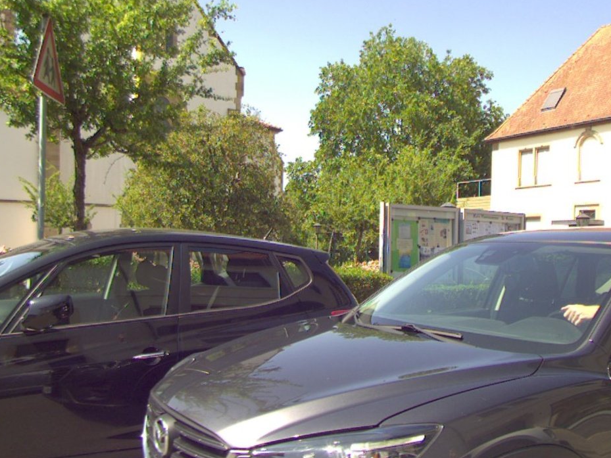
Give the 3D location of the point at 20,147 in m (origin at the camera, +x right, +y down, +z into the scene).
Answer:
(-15.26, -4.15, 34.46)

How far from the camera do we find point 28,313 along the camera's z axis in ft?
11.3

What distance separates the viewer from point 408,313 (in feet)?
11.5

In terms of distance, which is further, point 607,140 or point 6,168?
point 6,168

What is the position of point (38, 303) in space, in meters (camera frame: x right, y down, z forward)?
(-1.46, 0.39, 3.46)

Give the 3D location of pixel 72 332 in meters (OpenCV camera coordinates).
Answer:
(-1.34, 0.58, 3.66)

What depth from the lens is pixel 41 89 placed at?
622 centimetres

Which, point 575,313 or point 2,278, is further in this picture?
point 575,313

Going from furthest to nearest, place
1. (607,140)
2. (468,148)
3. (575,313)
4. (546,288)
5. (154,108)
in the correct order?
1. (468,148)
2. (607,140)
3. (154,108)
4. (546,288)
5. (575,313)

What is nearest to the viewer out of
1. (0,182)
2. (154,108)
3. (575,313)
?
(575,313)

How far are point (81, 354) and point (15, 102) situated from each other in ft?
13.8

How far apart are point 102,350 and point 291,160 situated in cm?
5619

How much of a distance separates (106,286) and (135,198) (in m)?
12.8

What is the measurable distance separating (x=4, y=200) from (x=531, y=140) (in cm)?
2785

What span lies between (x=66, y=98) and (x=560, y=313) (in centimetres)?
549

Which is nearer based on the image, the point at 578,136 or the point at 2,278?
the point at 2,278

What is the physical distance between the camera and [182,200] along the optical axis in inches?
633

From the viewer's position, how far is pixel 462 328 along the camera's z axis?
123 inches

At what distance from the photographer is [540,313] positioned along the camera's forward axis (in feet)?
14.1

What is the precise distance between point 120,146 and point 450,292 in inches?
216

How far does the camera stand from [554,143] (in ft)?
109

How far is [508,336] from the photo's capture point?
2959 mm

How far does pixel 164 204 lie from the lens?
55.3 ft
